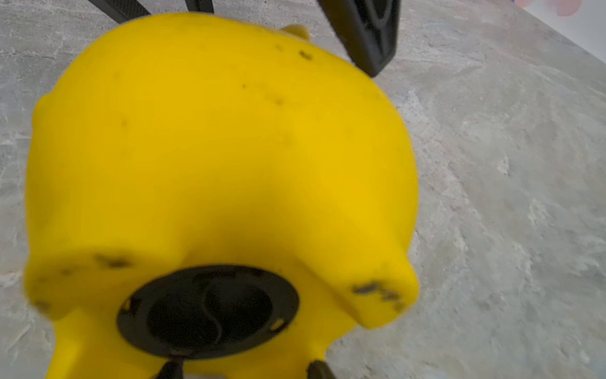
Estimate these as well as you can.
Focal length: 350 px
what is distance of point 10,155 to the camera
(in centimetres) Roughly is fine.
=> 14 centimetres
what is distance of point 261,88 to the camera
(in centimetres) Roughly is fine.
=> 7 centimetres
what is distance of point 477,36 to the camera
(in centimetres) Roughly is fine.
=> 41 centimetres
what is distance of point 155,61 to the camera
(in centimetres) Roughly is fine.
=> 6 centimetres
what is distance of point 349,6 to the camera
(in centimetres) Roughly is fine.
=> 9 centimetres
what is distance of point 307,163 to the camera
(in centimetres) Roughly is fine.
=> 7 centimetres
